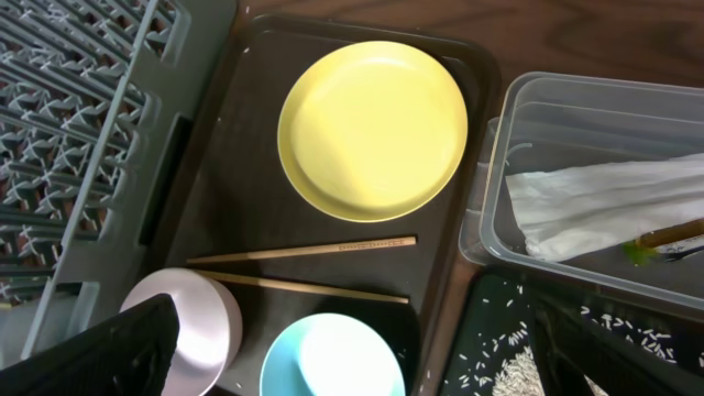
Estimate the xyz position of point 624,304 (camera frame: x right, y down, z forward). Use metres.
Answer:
(0.228, 0.089, 0.293)

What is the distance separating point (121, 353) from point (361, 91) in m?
0.337

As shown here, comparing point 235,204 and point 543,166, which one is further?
point 235,204

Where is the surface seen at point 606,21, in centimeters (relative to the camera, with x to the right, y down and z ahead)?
(25.1, -17.0, 34.4)

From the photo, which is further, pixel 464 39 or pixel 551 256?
pixel 464 39

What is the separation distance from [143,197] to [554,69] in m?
0.432

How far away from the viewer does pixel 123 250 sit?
1.165 feet

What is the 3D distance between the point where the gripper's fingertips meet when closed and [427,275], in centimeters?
24.9

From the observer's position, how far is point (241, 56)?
1.378 feet

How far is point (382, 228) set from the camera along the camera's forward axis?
1.137ft

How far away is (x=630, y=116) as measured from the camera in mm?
261

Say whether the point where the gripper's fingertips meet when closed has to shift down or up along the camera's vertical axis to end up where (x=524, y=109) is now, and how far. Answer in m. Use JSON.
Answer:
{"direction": "up", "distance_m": 0.103}

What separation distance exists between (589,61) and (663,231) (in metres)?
0.172

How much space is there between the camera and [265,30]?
1.379 ft

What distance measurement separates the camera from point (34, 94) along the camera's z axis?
0.454 meters

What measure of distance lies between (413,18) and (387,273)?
0.272m

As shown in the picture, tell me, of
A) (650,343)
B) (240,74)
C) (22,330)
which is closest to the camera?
(650,343)

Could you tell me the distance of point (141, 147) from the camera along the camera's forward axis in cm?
35.2

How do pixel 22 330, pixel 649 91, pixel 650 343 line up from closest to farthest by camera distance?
pixel 649 91 → pixel 650 343 → pixel 22 330

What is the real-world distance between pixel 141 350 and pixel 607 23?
0.447 meters

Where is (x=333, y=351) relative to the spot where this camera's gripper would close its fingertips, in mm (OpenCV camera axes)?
(-13, 106, 228)

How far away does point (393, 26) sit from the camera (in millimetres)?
388

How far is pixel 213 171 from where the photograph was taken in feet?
1.304

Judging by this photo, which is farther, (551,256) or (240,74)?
(240,74)

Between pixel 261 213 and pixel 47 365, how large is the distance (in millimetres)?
315

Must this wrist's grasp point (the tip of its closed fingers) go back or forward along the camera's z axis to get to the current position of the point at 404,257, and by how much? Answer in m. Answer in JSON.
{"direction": "forward", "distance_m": 0.242}

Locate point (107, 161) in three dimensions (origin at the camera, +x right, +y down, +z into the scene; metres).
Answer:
(-0.222, -0.033, 0.326)
